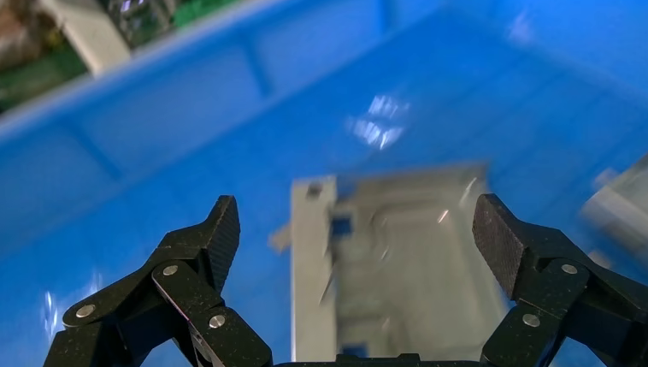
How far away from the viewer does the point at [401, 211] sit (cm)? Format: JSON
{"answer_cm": 26.4}
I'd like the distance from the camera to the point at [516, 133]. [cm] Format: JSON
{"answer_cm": 28.7}
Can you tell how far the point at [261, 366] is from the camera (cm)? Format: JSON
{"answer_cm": 7.6}
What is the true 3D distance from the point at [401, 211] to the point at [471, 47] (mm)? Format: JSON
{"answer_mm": 193}
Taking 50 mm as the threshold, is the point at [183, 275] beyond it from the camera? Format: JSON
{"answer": true}
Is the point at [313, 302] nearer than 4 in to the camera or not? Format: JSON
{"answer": false}
